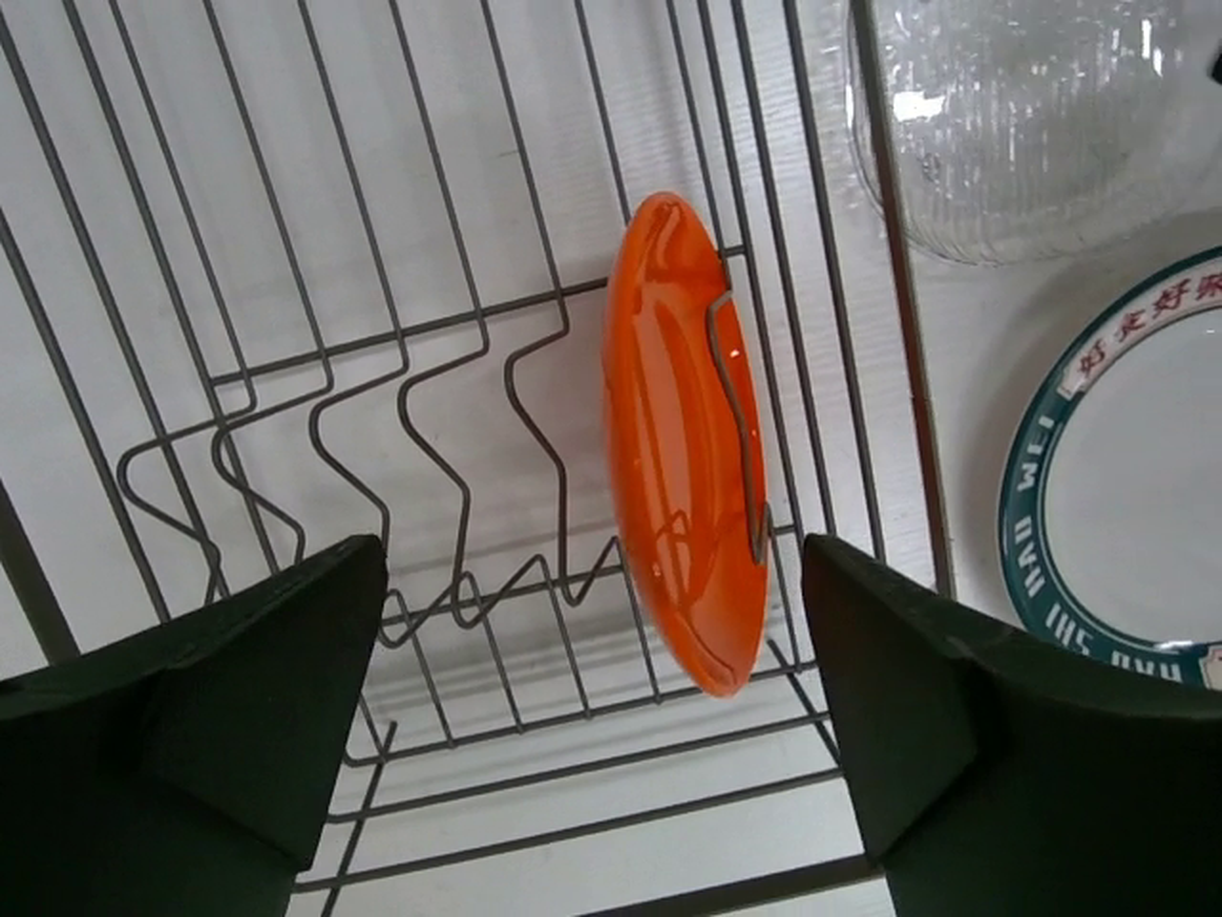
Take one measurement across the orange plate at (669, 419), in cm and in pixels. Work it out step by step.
Actual span ≈ 13.2 cm
Edge pixels: (642, 205), (714, 695)
Apparent span = √((714 − 642)² + (695 − 205)²) = 495 px
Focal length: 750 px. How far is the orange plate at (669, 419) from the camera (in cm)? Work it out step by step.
Distance from the camera = focal length × actual span ÷ apparent span = 750 × 13.2 ÷ 495 = 20.0 cm
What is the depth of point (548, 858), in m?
0.36
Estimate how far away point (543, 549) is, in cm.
31.4
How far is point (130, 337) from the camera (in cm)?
29.3
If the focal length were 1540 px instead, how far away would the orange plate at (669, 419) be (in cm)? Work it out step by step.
Distance from the camera = focal length × actual span ÷ apparent span = 1540 × 13.2 ÷ 495 = 41.1 cm
